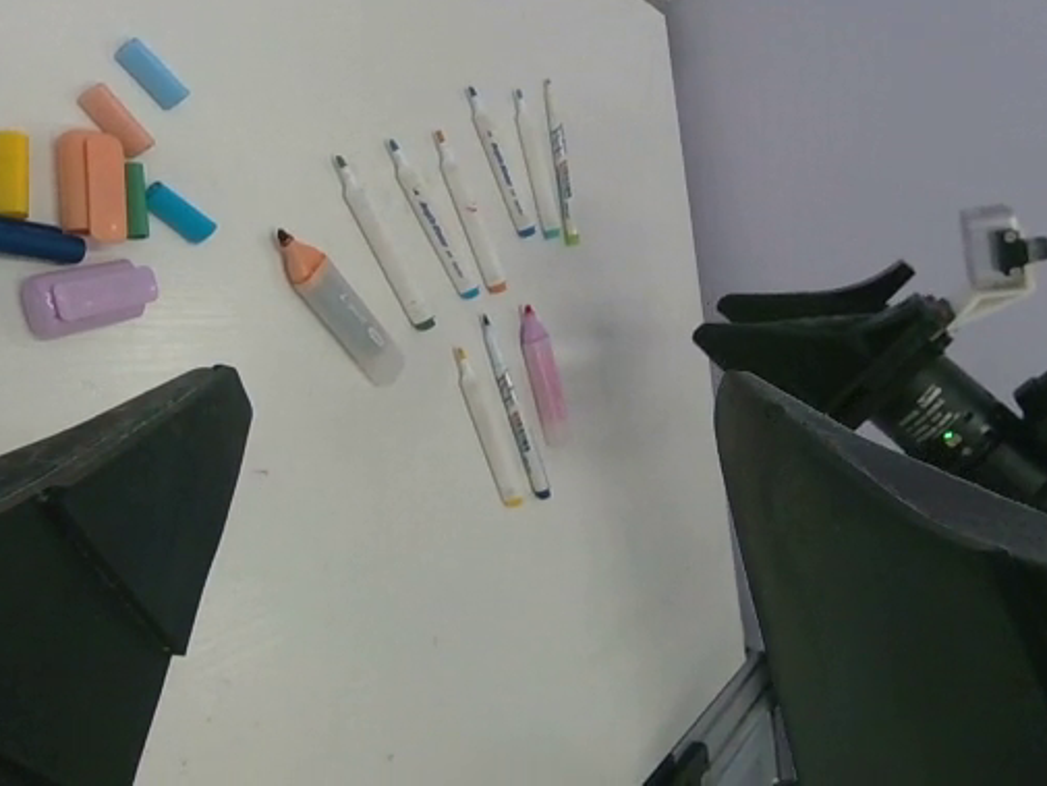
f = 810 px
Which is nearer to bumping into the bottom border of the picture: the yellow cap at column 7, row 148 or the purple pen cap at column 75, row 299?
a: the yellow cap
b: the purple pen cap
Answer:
b
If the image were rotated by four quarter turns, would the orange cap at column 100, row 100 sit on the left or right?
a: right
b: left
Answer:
b
